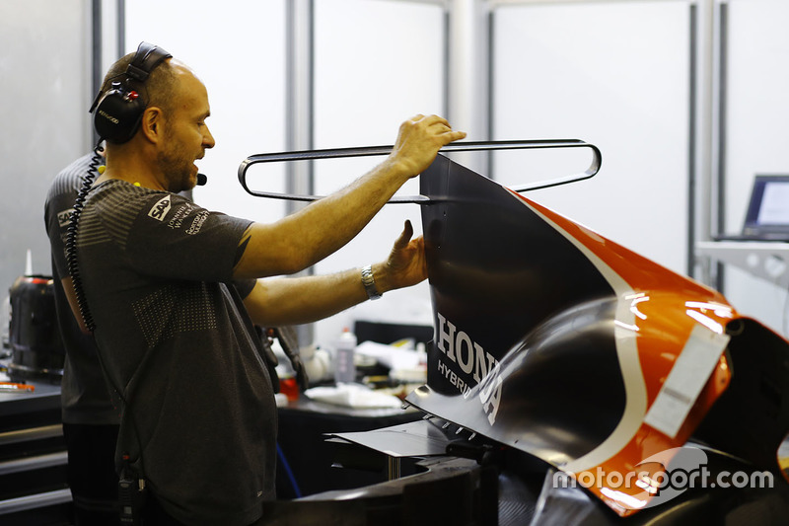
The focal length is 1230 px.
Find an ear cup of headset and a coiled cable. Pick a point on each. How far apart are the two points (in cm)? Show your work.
Ear cup of headset: at (118, 115), depth ~ 206.0 cm
Coiled cable: at (74, 232), depth ~ 206.5 cm
Offset in the image plane ~ 20.9 cm
Depth offset = 206.5 - 206.0 = 0.5 cm
Distance = sqrt(offset in the image plane**2 + depth offset**2) = sqrt(20.9**2 + 0.5**2) = 20.9 cm
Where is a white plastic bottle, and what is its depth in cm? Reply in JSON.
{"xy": [345, 357], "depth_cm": 384.1}
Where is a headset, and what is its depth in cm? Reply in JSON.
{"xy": [126, 97], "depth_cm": 206.2}
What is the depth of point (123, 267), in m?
2.02
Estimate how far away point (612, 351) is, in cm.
173.3
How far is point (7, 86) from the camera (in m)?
3.73
